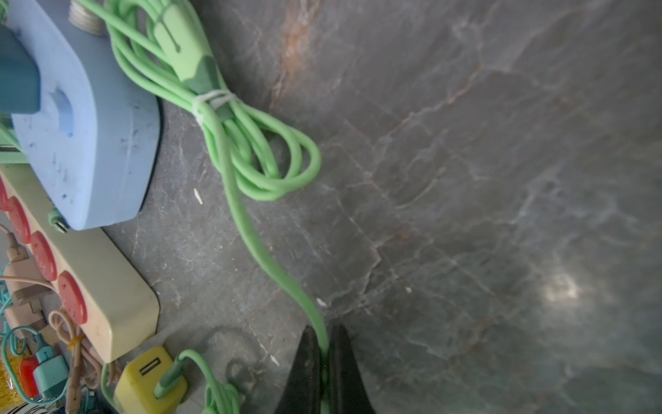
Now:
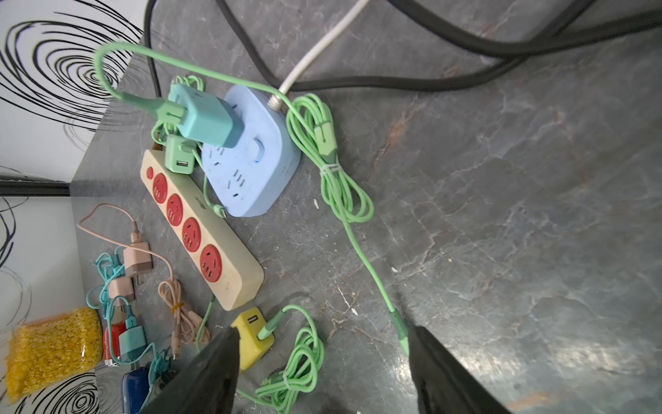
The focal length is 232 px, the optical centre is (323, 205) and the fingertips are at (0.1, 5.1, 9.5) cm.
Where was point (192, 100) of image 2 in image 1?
out of view
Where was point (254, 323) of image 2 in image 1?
[152, 372]
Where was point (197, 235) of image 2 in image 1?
[48, 258]
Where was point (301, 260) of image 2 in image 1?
[196, 284]
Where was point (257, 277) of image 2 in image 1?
[145, 310]
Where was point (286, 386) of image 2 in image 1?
out of view
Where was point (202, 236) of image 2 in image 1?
[55, 258]
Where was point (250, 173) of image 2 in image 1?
[69, 157]
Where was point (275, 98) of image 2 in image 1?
[79, 6]
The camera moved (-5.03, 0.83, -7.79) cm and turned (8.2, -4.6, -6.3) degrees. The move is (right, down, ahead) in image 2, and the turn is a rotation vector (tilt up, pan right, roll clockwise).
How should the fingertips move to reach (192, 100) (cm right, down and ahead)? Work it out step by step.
In image 1: out of view, so can't triangulate
Depth by eye ≈ 17.7 cm
Right of the camera ≈ -10.0 cm
Down from the camera ≈ -7.5 cm
From the fingertips = (right, down, depth) - fingertips = (-10.0, -7.5, 17.7) - (0.1, 5.1, 9.5) = (-10.1, -12.6, 8.2) cm
Would closing now pinch that exact spot? no
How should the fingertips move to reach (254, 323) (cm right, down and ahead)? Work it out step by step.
In image 1: (152, 372)
Lens distortion: small
Corrected for the turn = (152, 372) rotated by (-8.2, 4.6, 6.3) degrees = (142, 395)
Shift in x = 142 - 254 = -112 px
Pixels from centre = 142 - 323 = -181 px
Depth = (focal length * move right - pixels from centre * move ahead) / shift = (232 * (-5.03) - (-181) * (-7.79)) / (-112) = (-1166.96 - 1409.99) / (-112) = -2576.95 / (-112) = 23.0 cm
Right of the camera ≈ -6.8 cm
Down from the camera ≈ 10.8 cm
From the fingertips = (right, down, depth) - fingertips = (-6.8, 10.8, 23.0) - (0.1, 5.1, 9.5) = (-6.9, 5.7, 13.5) cm
Would closing now pinch that exact spot? no
